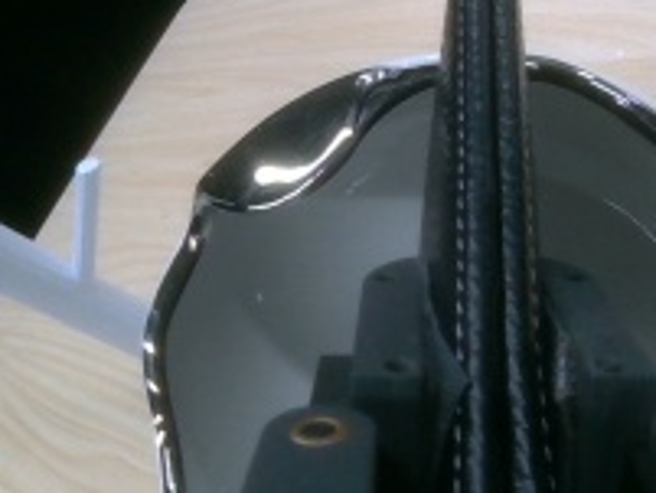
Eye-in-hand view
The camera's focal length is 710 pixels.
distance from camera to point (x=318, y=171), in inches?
5.6 in
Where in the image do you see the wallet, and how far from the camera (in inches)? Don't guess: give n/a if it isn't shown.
(x=487, y=233), 3.5 in
